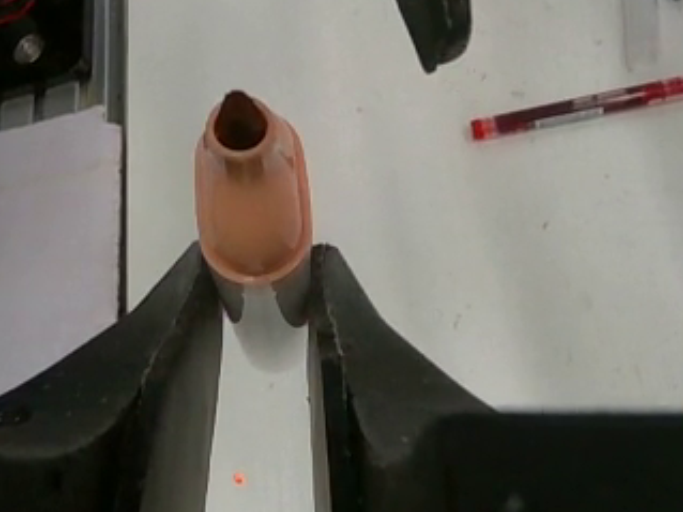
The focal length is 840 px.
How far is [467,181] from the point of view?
386mm

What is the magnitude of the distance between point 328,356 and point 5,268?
0.386 metres

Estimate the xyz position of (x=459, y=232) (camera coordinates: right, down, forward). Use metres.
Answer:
(0.052, -0.011, 0.379)

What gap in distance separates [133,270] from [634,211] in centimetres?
23.6

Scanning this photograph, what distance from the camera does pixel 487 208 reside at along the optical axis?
379mm

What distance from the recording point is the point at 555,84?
15.36 inches

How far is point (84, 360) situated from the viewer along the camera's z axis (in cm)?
9.3

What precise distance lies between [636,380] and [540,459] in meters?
0.326

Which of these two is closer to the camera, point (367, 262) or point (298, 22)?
point (367, 262)

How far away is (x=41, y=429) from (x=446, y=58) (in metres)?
0.084

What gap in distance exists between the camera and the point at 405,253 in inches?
15.04

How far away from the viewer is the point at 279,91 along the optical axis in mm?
430

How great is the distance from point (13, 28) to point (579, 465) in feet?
1.690

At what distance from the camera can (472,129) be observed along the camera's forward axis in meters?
0.393

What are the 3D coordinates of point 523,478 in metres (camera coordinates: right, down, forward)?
(0.007, 0.009, 0.035)

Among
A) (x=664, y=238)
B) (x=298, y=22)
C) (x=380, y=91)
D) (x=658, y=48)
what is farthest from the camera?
(x=298, y=22)

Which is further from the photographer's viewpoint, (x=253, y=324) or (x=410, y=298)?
(x=410, y=298)

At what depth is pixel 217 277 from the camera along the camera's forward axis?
0.118 m

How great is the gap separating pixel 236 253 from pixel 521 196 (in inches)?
11.34

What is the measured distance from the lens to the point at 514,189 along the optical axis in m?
0.378

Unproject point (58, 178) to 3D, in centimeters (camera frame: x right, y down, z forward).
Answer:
(-15.4, -4.2, 45.0)

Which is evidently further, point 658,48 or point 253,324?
point 658,48

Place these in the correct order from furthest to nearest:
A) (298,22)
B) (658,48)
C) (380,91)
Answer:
(298,22)
(380,91)
(658,48)
